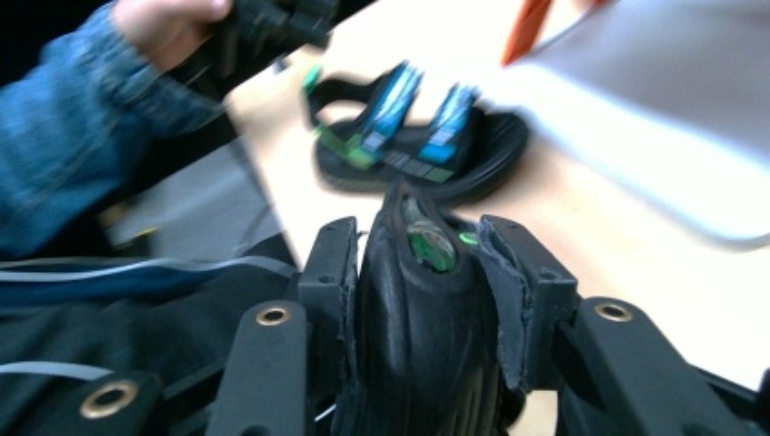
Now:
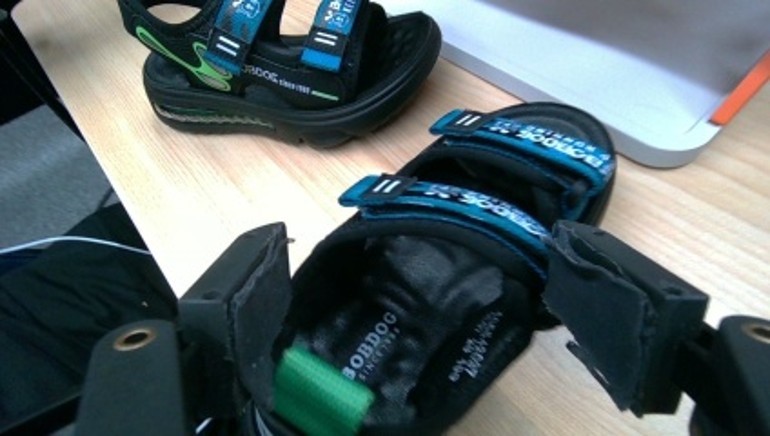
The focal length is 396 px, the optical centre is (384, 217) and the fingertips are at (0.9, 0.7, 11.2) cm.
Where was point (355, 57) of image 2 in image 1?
[459, 151]
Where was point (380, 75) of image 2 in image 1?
[479, 162]
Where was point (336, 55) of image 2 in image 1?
[445, 151]
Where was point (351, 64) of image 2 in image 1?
[456, 157]
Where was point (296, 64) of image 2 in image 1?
[416, 158]
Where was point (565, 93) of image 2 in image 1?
[648, 177]
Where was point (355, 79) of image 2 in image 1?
[459, 165]
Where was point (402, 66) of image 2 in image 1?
[496, 156]
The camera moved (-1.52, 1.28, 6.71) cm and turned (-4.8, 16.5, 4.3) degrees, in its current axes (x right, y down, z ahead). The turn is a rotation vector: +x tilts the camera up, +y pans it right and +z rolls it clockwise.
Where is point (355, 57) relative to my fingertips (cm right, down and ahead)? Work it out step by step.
In image 1: (459, 151)
Lens distortion: small
Corrected for the turn = (459, 151) rotated by (4.8, -16.5, -4.3) degrees = (338, 116)
Disparity in y = 116 − 57 = 59 px
Pixels from centre = 116 − 217 = -101 px
Depth = (focal length × move down − pixels from centre × move ahead) / disparity = (396 × 1.28 − (-101) × 6.71) / 59 = (506.88 − (-677.71)) / 59 = 1184.59 / 59 = 20.1 cm
Right of the camera = (x − centre x) × depth / focal length = (355 − 384) × 20.1 / 396 = -1.5 cm
Down from the camera = (y − centre y) × depth / focal length = (57 − 217) × 20.1 / 396 = -8.1 cm
Offset = (right, down, depth) − fingertips = (-1.5, -8.1, 20.1) − (0.9, 0.7, 11.2) = (-2.4, -8.8, 8.9) cm
Is that point where the fingertips would close? no
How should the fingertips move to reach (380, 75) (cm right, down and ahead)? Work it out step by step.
In image 1: (479, 162)
Lens distortion: small
Corrected for the turn = (479, 162) rotated by (4.8, -16.5, -4.3) degrees = (358, 127)
Disparity in y = 127 − 75 = 52 px
Pixels from centre = 127 − 217 = -90 px
Depth = (focal length × move down − pixels from centre × move ahead) / disparity = (396 × 1.28 − (-90) × 6.71) / 52 = (506.88 − (-603.9)) / 52 = 1110.78 / 52 = 21.4 cm
Right of the camera = (x − centre x) × depth / focal length = (380 − 384) × 21.4 / 396 = -0.2 cm
Down from the camera = (y − centre y) × depth / focal length = (75 − 217) × 21.4 / 396 = -7.7 cm
Offset = (right, down, depth) − fingertips = (-0.2, -7.7, 21.4) − (0.9, 0.7, 11.2) = (-1.1, -8.4, 10.2) cm
Is that point where the fingertips would close? no
